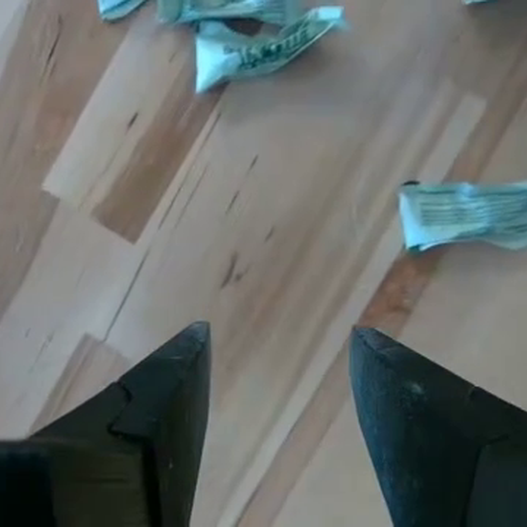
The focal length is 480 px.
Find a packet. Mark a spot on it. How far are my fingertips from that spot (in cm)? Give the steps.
Where the fingertips would meet: pixel (287, 351), depth: about 11.0 cm
Packet: pixel (486, 215), depth: about 16.7 cm
Ahead = object depth - fingertip depth = 16.7 - 11.0 = 5.7 cm
Right of the fingertips: about 7.6 cm
Down from the fingertips: about -3.8 cm
Total distance = sqrt(ahead^2 + right^2 + down^2) = sqrt(5.7^2 + 7.6^2 + (-3.8)^2) = 10.2 cm
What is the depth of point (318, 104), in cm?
18.0
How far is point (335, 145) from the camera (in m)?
0.180
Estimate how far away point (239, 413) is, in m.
0.185
